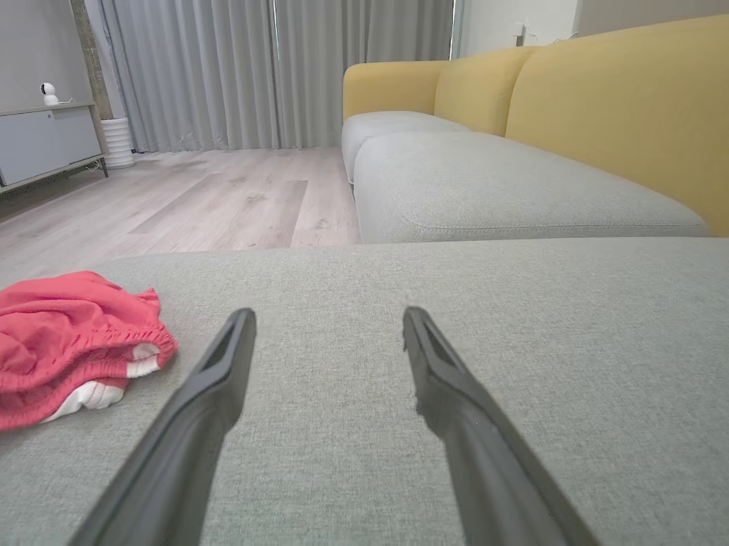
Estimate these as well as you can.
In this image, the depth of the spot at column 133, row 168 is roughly two hundred seventy-six centimetres.
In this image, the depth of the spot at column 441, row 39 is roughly three hundred thirty-three centimetres.
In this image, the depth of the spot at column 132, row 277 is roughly thirty-seven centimetres.
